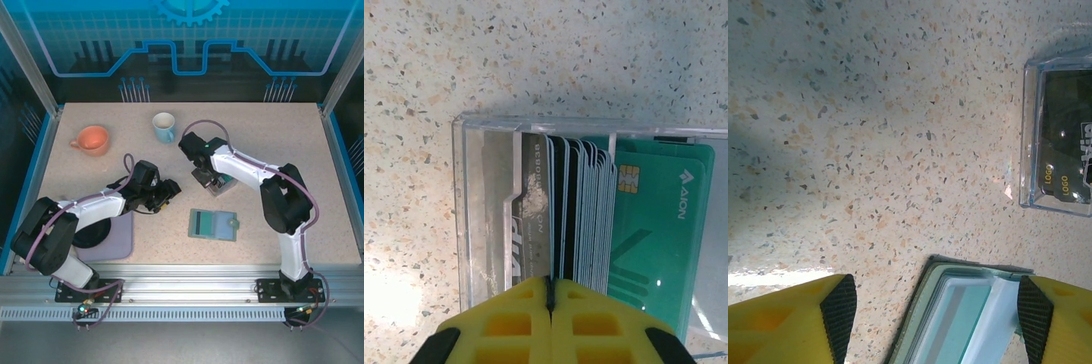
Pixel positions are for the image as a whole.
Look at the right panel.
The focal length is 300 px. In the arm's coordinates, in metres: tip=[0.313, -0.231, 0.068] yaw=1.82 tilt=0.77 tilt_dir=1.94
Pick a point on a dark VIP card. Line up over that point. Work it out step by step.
Dark VIP card: pixel (1084, 145)
Where the gripper would land: (849, 224)
Offset right in the image ≈ 0.146 m
Offset up in the image ≈ 0.017 m
Image right, in the arm's axes = (cos(yaw), sin(yaw)) = (cos(1.82), sin(1.82)) = (-0.247, 0.969)
Image up, in the arm's axes = (-sin(yaw), cos(yaw)) = (-0.969, -0.247)
Move = offset right * image right + offset up * image up = 0.146 * (-0.247, 0.969) + 0.017 * (-0.969, -0.247) = (-0.053, 0.137) m
New position = tip + move = (0.313, -0.231) + (-0.053, 0.137) = (0.260, -0.094) m
Distance to move = sqrt((-0.053)^2 + 0.137^2) = 0.147 m
Lined up before the move (within 0.02 m)? 0.147 >= 0.02, so no
